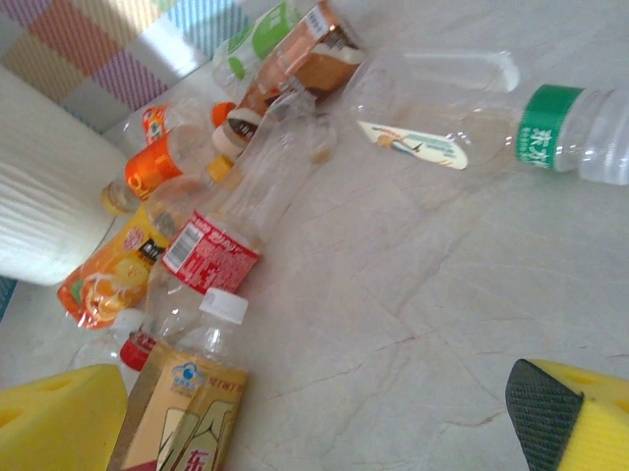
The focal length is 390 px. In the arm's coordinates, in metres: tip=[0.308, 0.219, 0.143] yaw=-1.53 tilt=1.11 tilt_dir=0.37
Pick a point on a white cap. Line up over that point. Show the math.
White cap: pixel (224, 306)
Going straight down, the gripper lands at: (463, 426)
Offset right in the image ≈ -0.127 m
Offset up in the image ≈ 0.075 m
Image right, in the arm's axes = (cos(yaw), sin(yaw)) = (cos(-1.53), sin(-1.53)) = (0.041, -0.999)
Image up, in the arm's axes = (-sin(yaw), cos(yaw)) = (0.999, 0.041)
Move = offset right × image right + offset up × image up = -0.127 × (0.041, -0.999) + 0.075 × (0.999, 0.041) = (0.070, 0.130) m
New position = tip + move = (0.308, 0.219) + (0.070, 0.130) = (0.378, 0.349) m
Distance to move = √(0.070² + 0.130²) = 0.148 m
Lined up to begin with (within 0.02 m)? 0.148 ≥ 0.02, so no
